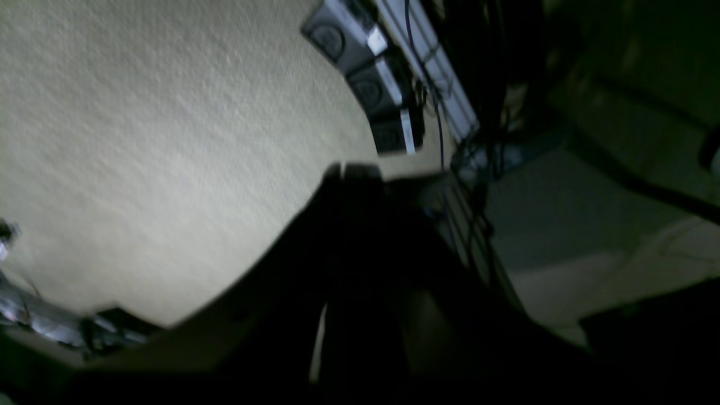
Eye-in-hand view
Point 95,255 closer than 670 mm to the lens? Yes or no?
no

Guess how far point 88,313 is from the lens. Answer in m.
Relative to the camera, point 88,313 sits at a depth of 1.152 m.

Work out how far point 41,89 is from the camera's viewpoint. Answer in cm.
Point 41,89 is at a depth of 61.7 cm.

